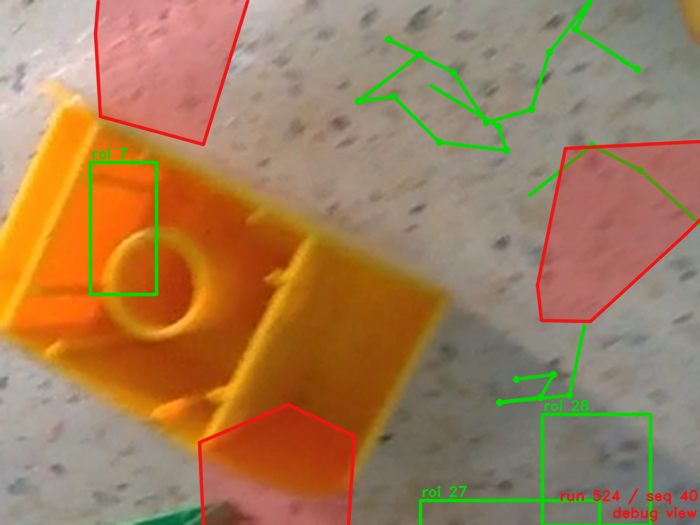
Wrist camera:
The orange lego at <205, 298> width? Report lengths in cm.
Approx. 3.0 cm.

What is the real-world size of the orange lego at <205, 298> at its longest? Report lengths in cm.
Approx. 5.7 cm.

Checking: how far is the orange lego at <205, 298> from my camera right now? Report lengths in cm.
Approx. 11.3 cm.

